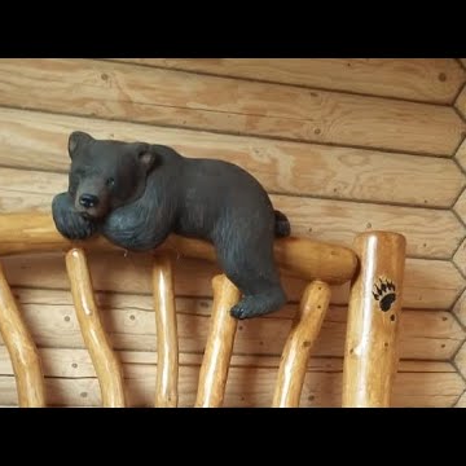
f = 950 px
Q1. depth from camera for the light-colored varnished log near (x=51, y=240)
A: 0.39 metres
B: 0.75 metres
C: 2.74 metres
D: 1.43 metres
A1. C

